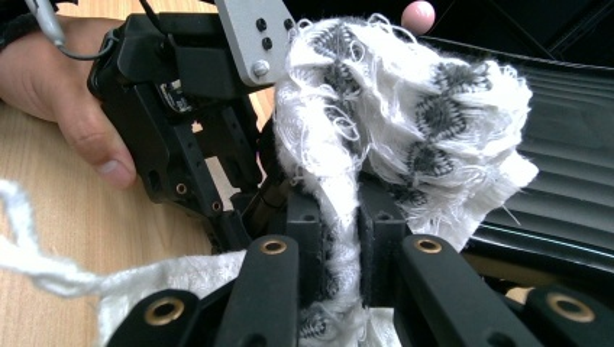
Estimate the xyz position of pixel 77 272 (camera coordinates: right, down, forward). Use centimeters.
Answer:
(-12.3, 5.3, 16.7)

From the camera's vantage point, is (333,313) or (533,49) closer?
(333,313)

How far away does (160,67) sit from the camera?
0.15m

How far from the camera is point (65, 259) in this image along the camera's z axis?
16.9cm

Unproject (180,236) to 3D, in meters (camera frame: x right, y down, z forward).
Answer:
(-0.083, 0.041, 0.206)

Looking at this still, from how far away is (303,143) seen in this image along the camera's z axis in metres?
0.09

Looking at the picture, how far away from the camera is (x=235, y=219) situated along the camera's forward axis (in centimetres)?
17.9

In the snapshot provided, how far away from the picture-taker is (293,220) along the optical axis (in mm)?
77

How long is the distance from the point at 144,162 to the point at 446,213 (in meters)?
0.15

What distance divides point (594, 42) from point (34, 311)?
1.99 meters

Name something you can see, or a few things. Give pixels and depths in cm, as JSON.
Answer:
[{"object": "cloth", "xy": [44, 266], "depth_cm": 16.2}]

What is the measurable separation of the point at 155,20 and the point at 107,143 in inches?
2.60

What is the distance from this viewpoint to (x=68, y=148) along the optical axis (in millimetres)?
205

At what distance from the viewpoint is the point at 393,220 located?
0.07 meters

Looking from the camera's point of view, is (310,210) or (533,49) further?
(533,49)

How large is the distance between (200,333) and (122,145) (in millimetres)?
141

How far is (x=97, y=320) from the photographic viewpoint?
160 millimetres

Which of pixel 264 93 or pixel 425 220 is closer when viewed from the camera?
pixel 425 220
